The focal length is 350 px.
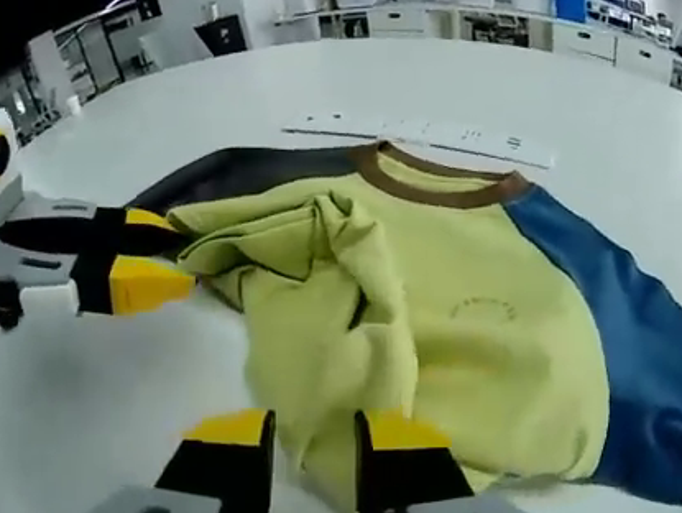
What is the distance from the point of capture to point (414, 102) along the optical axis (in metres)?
0.393

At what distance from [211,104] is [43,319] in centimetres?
46.4

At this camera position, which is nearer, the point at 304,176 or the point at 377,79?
the point at 304,176

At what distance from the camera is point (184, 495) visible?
60mm

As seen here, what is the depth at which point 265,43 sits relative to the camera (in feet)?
7.498

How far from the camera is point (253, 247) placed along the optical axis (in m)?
0.184

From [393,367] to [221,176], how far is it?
25.1cm

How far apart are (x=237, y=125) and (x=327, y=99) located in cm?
12.9

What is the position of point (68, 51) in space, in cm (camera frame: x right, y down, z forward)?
(-454.1, -351.9, 372.1)

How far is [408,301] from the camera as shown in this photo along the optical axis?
17.8 cm

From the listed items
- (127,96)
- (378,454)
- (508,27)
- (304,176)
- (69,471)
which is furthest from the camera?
(508,27)

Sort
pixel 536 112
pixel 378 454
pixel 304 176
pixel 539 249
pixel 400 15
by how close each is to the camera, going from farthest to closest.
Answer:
1. pixel 400 15
2. pixel 536 112
3. pixel 304 176
4. pixel 539 249
5. pixel 378 454

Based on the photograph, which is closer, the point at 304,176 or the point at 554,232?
the point at 554,232

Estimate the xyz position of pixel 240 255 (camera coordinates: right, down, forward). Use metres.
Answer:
(-0.057, 0.000, 0.193)

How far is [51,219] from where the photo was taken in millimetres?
145

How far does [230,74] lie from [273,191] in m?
0.683

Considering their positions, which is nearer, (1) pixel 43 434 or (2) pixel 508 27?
(1) pixel 43 434

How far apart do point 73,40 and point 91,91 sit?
1.079 meters

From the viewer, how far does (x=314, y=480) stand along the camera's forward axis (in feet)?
0.394

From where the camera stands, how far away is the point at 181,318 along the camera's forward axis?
0.633ft

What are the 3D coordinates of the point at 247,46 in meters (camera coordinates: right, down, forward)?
(-0.678, -1.593, 2.206)

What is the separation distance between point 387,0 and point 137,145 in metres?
2.230

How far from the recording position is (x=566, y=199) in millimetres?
227
